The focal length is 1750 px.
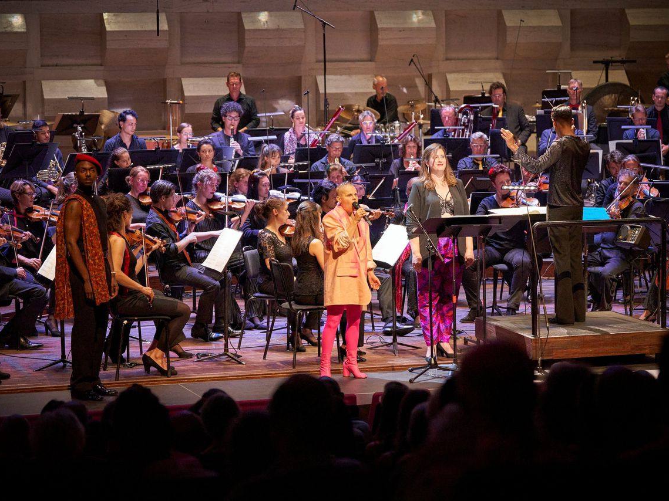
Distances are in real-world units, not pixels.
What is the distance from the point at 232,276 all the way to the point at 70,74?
1042 cm

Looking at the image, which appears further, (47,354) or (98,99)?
(98,99)

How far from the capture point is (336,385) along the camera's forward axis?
6777mm

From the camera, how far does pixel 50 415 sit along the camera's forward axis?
541cm

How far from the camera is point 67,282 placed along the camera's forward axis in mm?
10868

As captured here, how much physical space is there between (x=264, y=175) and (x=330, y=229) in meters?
5.59

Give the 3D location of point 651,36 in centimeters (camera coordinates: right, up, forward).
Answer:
(506, 342, 2787)

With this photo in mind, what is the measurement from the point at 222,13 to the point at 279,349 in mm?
13449

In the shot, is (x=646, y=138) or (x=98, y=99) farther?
(x=98, y=99)

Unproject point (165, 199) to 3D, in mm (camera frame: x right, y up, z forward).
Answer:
(-1380, 416, 14305)

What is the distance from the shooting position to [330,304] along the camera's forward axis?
11625mm

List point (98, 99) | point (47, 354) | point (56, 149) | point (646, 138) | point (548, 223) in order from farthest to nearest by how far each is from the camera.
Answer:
point (98, 99) → point (646, 138) → point (56, 149) → point (47, 354) → point (548, 223)

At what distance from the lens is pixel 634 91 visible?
25.5 meters

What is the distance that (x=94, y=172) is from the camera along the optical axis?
10962 millimetres

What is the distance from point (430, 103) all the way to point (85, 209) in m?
15.7

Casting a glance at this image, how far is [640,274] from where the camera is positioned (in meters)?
17.8

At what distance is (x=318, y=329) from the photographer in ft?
46.4

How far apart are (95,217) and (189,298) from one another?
316 inches

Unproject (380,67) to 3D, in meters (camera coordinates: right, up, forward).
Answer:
(0.73, 2.91, 27.83)

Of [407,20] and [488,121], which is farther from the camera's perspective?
[407,20]

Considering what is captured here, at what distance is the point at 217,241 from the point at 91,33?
13.4m

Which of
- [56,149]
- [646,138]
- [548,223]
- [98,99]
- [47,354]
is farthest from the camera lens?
[98,99]

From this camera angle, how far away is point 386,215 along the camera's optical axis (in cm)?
1670
